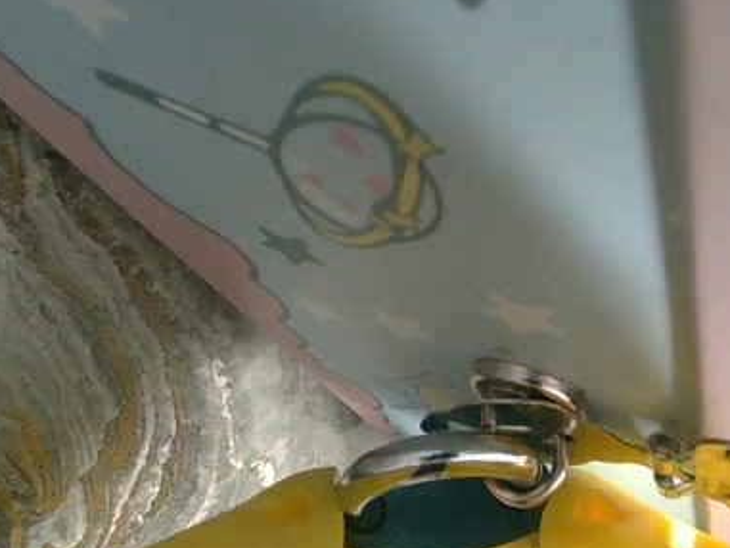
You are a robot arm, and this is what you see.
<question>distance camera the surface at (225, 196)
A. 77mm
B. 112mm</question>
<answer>A.</answer>
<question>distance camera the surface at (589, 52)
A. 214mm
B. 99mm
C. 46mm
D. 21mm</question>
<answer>C.</answer>
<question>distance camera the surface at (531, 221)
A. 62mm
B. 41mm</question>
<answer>A.</answer>
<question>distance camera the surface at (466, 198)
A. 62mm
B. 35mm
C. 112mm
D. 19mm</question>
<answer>A.</answer>
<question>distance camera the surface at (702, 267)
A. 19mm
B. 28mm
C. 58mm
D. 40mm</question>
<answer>C.</answer>
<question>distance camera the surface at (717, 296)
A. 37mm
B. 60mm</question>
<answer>B.</answer>
